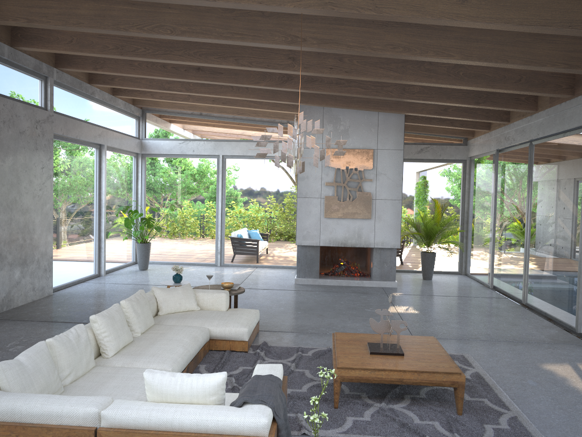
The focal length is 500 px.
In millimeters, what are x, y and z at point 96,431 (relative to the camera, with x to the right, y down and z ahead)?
(-1077, 1175, 2790)

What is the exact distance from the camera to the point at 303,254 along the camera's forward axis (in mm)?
10081

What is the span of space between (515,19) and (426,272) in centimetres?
713

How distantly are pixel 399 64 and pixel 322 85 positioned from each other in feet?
5.13

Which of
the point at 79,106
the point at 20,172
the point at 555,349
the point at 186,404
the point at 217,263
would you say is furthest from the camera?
the point at 217,263

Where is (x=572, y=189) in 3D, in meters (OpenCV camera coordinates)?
(3.89, -0.40, 6.98)

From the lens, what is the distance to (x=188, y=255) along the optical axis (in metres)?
12.3

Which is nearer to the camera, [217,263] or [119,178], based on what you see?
[119,178]

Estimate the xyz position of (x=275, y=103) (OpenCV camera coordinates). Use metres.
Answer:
(-0.32, -2.36, 10.34)

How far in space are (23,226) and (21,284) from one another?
869mm

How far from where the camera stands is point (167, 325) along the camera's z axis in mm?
5389

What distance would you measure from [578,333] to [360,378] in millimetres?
4195

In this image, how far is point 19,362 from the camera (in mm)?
3211

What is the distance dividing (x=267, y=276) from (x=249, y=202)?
2138 mm

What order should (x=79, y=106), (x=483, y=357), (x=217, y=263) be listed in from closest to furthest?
(x=483, y=357) → (x=79, y=106) → (x=217, y=263)

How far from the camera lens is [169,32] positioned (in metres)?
5.80

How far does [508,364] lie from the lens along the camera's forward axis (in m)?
5.36

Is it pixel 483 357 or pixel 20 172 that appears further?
pixel 20 172

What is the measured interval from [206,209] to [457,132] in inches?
239

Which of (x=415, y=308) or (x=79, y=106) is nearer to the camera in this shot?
(x=415, y=308)

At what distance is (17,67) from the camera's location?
24.3 ft

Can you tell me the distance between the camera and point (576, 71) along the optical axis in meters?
5.57

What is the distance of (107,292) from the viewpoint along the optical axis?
8655 millimetres
